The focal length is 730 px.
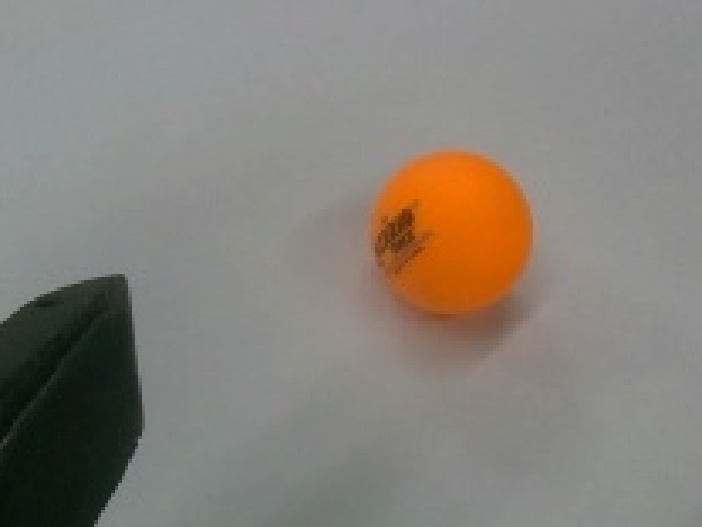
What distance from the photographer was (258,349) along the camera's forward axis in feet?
0.580

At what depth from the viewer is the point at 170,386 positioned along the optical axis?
0.168 metres

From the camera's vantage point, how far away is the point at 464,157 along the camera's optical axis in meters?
0.172

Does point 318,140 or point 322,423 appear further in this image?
point 318,140

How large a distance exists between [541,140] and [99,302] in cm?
18.2

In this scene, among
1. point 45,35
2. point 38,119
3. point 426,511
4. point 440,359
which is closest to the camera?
point 426,511

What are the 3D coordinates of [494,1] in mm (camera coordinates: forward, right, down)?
(286, 57, -103)

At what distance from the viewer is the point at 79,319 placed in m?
0.082

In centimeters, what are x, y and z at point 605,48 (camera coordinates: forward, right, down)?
(27.4, 9.7, -8.1)

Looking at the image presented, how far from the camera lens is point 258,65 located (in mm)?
244

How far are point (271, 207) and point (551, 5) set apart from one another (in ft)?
0.519

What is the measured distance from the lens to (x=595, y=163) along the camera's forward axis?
0.233m

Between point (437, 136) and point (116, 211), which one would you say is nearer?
point (116, 211)

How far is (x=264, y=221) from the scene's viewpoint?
202 mm

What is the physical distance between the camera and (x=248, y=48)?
0.249 meters

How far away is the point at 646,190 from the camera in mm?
227

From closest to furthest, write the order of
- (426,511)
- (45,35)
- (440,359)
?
1. (426,511)
2. (440,359)
3. (45,35)

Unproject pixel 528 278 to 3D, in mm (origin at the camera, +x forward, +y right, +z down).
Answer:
(200, 49, 4)

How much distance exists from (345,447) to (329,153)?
9.4 centimetres

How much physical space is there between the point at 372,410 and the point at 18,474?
109 millimetres

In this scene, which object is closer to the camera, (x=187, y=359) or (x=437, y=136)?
(x=187, y=359)

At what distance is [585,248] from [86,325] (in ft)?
0.527
